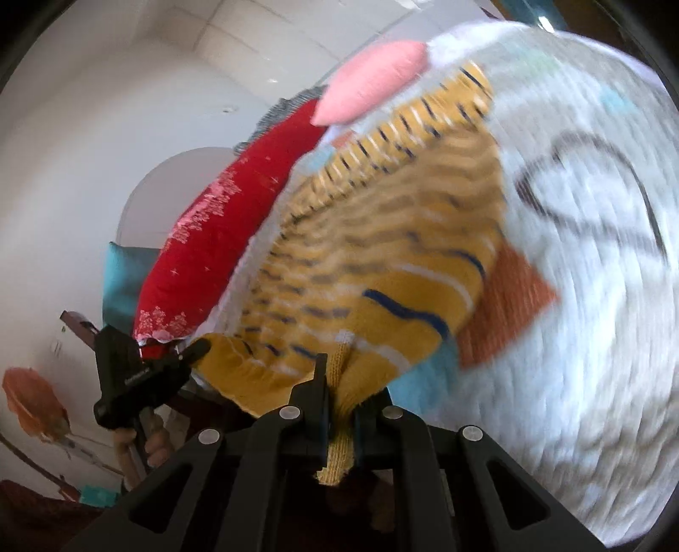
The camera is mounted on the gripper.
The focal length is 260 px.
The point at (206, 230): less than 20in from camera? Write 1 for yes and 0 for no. 0
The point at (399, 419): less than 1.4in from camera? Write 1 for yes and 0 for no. 0
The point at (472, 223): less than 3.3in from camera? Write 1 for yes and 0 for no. 0
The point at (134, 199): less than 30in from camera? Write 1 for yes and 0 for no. 0
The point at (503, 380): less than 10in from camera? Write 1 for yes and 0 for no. 1
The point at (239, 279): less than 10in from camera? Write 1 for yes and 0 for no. 0
